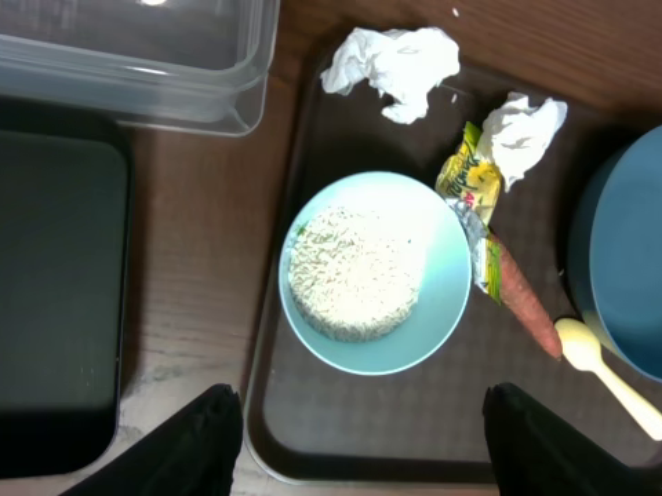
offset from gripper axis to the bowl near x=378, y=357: right: 1.3 centimetres; down: 11.1 centimetres
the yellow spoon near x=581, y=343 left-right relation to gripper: right
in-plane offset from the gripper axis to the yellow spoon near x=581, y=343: right: 17.6 centimetres; down: 14.9 centimetres
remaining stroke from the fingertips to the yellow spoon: 21.2 centimetres
